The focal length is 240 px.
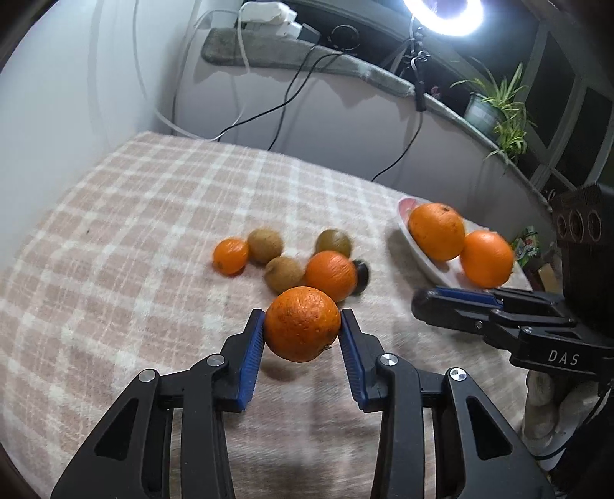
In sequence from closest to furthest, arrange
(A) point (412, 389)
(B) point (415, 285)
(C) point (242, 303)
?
1. (A) point (412, 389)
2. (C) point (242, 303)
3. (B) point (415, 285)

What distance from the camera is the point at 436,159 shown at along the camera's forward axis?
0.48 meters

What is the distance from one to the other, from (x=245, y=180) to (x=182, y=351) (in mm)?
196

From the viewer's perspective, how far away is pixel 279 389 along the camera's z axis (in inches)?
4.62

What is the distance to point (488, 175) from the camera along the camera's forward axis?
494 mm

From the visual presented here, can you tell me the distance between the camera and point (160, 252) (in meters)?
0.15

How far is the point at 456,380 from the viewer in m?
0.06

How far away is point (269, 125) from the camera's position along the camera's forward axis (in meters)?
0.44

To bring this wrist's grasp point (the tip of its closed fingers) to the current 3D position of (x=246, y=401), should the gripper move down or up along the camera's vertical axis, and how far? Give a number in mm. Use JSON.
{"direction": "down", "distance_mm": 17}

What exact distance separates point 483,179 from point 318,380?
27.54 inches

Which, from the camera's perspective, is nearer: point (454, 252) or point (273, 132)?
point (454, 252)

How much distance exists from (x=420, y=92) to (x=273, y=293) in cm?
48.1

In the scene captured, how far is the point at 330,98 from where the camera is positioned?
15.58 inches

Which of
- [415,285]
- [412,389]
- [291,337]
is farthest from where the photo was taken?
[415,285]

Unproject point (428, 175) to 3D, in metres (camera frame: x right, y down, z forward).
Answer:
(0.320, -0.204, 0.516)

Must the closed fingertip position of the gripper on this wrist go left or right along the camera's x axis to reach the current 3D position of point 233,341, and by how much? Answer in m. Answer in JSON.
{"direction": "left", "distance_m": 0.029}

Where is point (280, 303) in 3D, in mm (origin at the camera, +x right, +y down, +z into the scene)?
(-10, 22, 108)

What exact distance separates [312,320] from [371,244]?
0.530ft

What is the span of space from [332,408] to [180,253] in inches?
5.85

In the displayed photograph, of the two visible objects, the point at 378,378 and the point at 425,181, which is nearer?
the point at 378,378

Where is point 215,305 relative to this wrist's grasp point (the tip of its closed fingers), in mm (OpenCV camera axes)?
(-56, -3, 11)

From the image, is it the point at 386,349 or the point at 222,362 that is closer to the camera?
the point at 222,362

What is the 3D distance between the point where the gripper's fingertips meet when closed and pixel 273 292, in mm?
40

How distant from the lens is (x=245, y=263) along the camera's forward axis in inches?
6.84

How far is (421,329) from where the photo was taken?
0.18 metres

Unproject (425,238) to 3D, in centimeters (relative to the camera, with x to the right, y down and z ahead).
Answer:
(13.0, -1.8, 22.8)

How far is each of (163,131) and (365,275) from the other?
1.582ft
